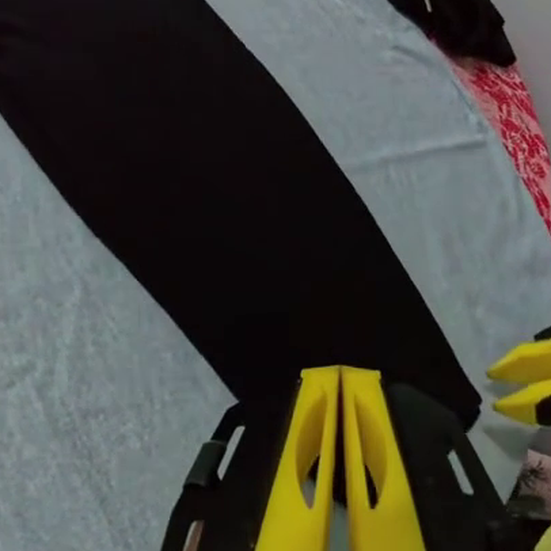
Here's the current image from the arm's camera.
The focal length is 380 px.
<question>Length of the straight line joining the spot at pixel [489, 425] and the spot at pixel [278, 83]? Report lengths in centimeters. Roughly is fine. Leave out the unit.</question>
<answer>36</answer>
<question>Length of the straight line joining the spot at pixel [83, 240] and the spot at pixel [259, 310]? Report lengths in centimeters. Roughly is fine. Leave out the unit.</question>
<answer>12</answer>
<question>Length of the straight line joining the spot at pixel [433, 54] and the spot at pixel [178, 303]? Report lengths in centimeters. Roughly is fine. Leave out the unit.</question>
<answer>48</answer>
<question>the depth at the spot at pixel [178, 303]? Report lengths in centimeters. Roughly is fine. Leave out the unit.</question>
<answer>24</answer>
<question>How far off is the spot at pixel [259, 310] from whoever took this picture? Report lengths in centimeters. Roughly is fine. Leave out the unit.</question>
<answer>25</answer>
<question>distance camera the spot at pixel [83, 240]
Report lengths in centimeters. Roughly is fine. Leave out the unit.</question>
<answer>23</answer>
